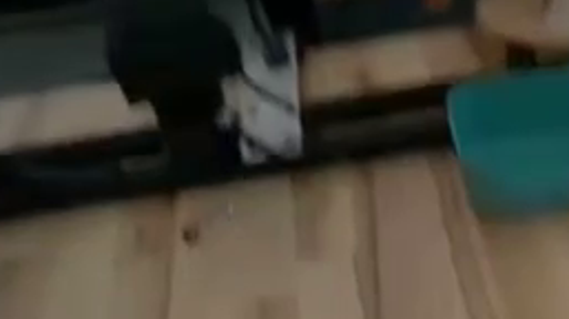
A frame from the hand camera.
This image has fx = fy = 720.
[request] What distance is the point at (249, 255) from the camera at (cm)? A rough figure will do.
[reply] 55 cm
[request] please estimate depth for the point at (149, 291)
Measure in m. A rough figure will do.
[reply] 0.54 m
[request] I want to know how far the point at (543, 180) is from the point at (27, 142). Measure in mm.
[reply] 464 mm
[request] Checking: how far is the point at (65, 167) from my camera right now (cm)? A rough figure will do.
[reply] 64 cm
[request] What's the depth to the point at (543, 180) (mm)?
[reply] 493 mm
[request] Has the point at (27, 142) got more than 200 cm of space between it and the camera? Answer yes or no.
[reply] no
